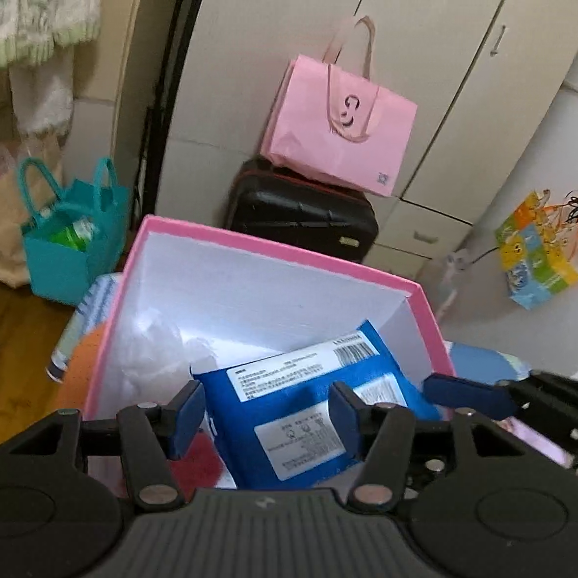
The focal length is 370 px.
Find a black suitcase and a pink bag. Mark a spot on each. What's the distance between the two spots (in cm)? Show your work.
Black suitcase: at (276, 204), depth: about 78.2 cm
Pink bag: at (336, 127), depth: about 74.6 cm
Difference across the image: about 22.5 cm
Depth difference = 78.2 - 74.6 = 3.6 cm
Straight-line distance = sqrt(difference across the image^2 + depth difference^2) = sqrt(22.5^2 + 3.6^2) = 22.8 cm
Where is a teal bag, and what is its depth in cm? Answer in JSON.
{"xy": [63, 273], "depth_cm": 74.9}
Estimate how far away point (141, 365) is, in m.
0.225
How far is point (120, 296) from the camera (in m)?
0.171
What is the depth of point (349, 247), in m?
0.859
